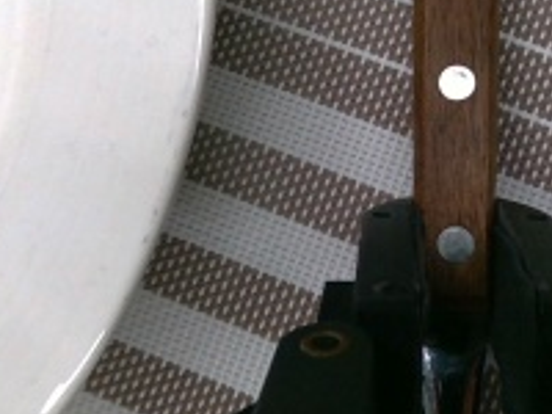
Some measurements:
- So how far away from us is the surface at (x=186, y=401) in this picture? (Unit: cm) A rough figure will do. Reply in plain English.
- The range from the camera to the surface at (x=186, y=401) is 12cm.
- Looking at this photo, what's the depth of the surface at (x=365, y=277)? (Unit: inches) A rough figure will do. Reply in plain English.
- From the viewpoint of this photo, the surface at (x=365, y=277) is 3in away.
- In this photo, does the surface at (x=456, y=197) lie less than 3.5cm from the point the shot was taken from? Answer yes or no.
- no
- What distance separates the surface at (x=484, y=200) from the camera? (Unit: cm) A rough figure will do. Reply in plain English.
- Relative to the camera, the surface at (x=484, y=200) sits at a depth of 8cm.
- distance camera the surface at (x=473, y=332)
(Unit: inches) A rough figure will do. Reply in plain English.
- The distance between the lens and the surface at (x=473, y=332) is 3in.
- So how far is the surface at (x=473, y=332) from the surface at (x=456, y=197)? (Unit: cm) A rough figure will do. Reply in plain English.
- The surface at (x=473, y=332) and the surface at (x=456, y=197) sit about 2cm from each other.
